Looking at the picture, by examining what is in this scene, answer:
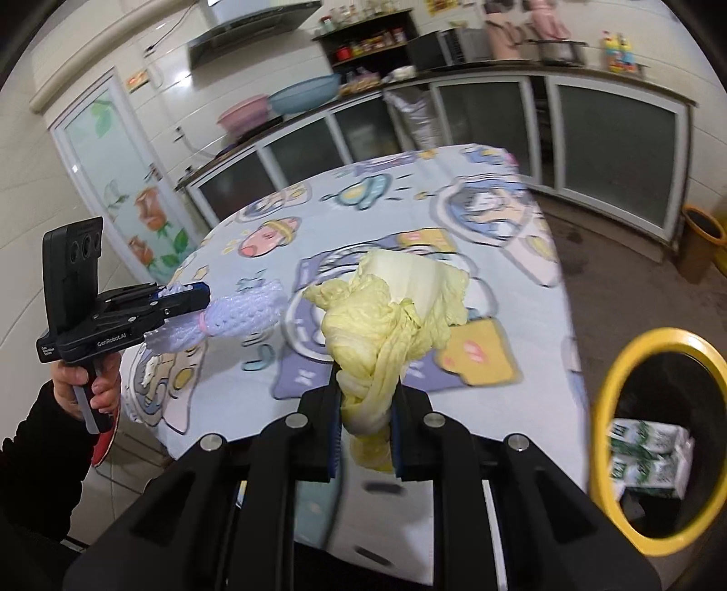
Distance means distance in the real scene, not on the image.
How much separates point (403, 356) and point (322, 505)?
6.51 inches

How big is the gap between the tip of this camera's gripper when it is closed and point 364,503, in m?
0.13

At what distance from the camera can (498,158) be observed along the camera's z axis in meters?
0.53

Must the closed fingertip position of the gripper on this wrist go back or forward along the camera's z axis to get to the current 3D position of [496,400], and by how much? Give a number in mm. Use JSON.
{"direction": "forward", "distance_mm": 67}

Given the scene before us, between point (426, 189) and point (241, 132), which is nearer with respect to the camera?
point (426, 189)

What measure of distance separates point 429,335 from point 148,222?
2335 mm

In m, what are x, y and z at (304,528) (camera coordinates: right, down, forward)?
(-0.048, 0.190, 0.166)

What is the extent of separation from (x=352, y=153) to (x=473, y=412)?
1.81 metres

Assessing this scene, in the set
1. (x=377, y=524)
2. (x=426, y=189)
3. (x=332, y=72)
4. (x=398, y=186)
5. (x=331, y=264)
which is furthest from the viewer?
(x=332, y=72)

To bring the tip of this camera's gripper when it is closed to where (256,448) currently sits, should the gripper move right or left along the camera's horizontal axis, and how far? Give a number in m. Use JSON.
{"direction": "left", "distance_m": 0.031}

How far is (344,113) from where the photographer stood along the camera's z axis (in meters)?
1.51

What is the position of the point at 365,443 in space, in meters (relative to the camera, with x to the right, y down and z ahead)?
(0.001, 0.059, 0.101)

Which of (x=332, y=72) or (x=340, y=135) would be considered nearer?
(x=340, y=135)

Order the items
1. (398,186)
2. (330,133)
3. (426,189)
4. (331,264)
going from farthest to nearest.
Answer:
(330,133) > (398,186) > (426,189) > (331,264)

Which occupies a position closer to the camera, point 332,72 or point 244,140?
point 244,140

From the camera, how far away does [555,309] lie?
244mm

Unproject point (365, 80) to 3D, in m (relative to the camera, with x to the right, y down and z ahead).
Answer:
(0.018, -1.481, 1.500)

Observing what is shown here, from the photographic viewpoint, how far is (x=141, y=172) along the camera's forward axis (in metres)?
1.43

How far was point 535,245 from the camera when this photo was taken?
0.32 meters

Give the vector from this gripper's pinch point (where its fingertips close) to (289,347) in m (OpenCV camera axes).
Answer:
(-0.089, 0.025, 0.194)

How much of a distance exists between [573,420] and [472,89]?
1.49 m

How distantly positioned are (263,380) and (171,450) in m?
0.18

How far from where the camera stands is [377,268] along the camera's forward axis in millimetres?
138

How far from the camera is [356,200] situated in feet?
1.85

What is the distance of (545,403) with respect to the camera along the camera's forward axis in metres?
0.18

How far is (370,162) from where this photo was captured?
0.72 meters

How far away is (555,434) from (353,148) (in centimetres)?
187.1
